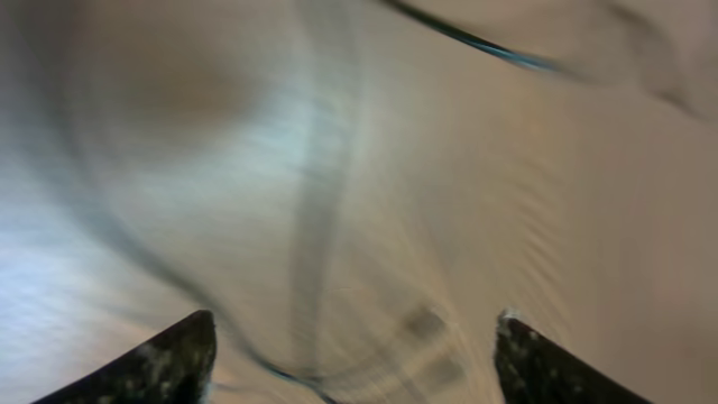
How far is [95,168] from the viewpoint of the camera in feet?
0.52

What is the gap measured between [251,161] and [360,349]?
0.18 m

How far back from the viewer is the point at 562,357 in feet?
0.23

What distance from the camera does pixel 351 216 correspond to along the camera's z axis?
228mm

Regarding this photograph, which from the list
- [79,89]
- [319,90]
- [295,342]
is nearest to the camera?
[79,89]

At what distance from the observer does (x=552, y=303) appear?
0.39m

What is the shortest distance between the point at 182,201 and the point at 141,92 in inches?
2.09

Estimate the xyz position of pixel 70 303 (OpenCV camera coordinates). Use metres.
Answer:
(-0.142, 0.049, 0.177)

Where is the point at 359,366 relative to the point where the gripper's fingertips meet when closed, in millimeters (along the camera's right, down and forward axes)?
(0, 99, 199)

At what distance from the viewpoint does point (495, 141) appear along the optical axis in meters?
0.26

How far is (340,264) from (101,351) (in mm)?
140

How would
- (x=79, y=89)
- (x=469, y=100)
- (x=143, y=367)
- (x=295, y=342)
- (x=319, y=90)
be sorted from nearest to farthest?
(x=143, y=367), (x=79, y=89), (x=319, y=90), (x=469, y=100), (x=295, y=342)

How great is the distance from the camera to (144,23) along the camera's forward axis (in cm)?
14.4

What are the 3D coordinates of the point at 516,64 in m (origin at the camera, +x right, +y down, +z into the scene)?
(0.101, -0.090, 0.234)

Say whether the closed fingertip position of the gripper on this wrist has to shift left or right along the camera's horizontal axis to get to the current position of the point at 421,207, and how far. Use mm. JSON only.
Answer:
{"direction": "right", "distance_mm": 42}

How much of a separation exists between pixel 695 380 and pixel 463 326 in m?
0.73

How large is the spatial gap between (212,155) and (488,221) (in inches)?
8.25

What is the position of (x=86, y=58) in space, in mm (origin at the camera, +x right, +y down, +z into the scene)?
(-107, -56, 141)

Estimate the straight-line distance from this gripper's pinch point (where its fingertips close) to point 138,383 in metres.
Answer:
0.05

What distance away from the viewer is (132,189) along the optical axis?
16.7 centimetres

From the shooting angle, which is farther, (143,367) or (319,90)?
(319,90)

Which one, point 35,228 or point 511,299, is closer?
point 35,228

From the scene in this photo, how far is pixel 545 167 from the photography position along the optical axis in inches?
11.48

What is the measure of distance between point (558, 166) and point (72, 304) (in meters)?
0.34

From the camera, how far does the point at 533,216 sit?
31.1cm

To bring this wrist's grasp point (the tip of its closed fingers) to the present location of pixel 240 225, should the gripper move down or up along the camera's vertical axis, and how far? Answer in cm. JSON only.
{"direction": "up", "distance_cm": 2.2}

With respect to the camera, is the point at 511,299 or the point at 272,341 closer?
the point at 272,341
